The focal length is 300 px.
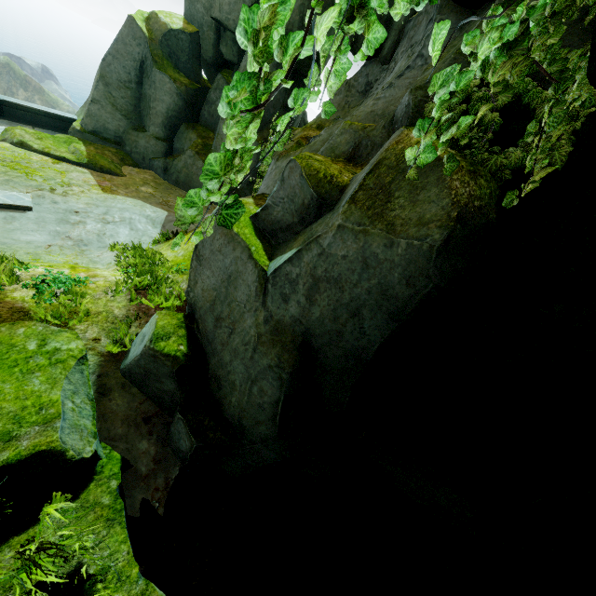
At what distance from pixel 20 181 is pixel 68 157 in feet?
9.31

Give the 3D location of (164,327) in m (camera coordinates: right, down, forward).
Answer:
(-1.88, 0.41, 4.19)

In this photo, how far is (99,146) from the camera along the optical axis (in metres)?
13.0

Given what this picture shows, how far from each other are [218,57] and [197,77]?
1357mm

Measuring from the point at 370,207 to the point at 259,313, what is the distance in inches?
72.2

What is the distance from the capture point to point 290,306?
3.63m

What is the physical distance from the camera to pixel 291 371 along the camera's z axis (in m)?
3.63

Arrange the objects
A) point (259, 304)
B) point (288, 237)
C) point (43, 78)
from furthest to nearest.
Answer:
point (43, 78)
point (288, 237)
point (259, 304)

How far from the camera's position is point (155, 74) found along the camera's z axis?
1307 centimetres

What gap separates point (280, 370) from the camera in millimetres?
3635

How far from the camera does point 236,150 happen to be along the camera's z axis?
66.2 inches

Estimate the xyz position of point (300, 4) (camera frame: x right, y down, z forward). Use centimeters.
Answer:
(8, -1053, 1068)

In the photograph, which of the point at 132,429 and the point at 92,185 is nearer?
the point at 132,429

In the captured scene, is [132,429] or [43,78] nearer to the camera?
[132,429]

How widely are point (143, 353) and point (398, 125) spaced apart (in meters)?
4.87

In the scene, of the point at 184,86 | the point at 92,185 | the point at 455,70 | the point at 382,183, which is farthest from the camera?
the point at 184,86

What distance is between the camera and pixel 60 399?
141 inches

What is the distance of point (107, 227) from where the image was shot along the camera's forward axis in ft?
29.3

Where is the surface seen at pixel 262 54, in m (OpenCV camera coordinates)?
(-0.17, -1.14, 1.40)

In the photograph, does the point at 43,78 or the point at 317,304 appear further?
the point at 43,78

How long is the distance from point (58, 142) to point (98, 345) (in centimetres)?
1231

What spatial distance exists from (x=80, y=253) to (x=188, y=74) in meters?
11.8

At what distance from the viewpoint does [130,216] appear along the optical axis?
9938 millimetres
